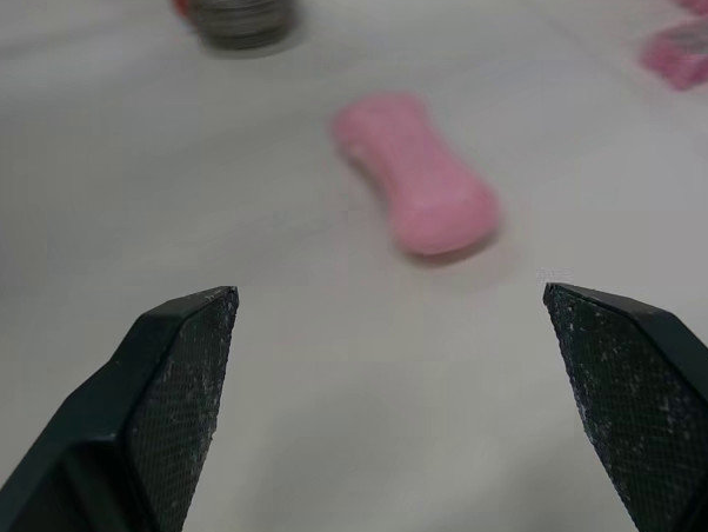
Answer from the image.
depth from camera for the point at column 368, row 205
23.1 cm
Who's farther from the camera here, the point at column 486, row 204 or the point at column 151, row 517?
the point at column 486, row 204
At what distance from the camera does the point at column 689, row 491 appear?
6.1 cm
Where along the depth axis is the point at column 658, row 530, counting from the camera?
6.8 cm
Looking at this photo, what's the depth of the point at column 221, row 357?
9.2 cm
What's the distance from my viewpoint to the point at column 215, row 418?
8.9 cm
